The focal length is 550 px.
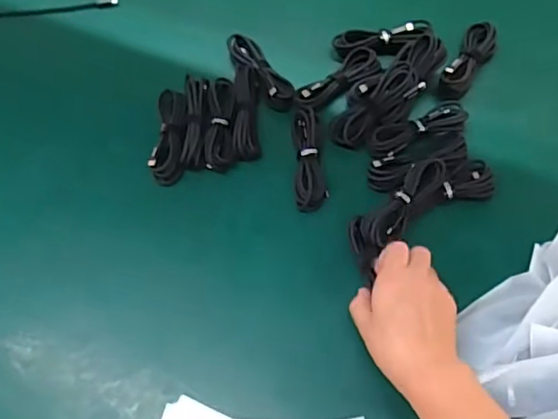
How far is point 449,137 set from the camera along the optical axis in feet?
1.921

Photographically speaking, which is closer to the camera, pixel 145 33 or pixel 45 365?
pixel 45 365

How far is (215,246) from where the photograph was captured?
1.899 ft

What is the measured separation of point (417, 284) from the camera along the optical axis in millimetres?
459

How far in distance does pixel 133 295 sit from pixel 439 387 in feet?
1.026

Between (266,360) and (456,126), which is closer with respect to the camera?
(266,360)

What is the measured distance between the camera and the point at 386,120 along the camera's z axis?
0.598 meters

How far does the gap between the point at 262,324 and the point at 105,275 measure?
0.571ft

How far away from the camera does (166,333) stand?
0.540m

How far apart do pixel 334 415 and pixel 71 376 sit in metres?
0.250

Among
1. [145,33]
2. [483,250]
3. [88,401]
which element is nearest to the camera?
[88,401]

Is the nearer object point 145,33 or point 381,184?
point 381,184

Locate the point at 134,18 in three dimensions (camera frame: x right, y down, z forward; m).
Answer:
(-0.189, -0.250, 0.721)

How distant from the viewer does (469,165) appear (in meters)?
0.577

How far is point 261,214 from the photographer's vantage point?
0.586 m

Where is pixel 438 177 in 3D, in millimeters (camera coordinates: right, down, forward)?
(159, -32, 549)

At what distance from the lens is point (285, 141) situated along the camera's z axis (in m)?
0.620

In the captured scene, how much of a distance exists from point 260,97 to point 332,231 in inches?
7.12

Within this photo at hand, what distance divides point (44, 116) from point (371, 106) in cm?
39.3

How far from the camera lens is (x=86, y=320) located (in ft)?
1.811

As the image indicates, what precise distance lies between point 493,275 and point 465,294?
3.6cm

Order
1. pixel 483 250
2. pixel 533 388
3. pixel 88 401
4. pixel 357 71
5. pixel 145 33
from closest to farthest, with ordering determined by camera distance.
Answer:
pixel 533 388 < pixel 88 401 < pixel 483 250 < pixel 357 71 < pixel 145 33

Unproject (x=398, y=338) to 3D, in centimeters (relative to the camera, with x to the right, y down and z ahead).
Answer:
(9.5, 10.2, 43.6)
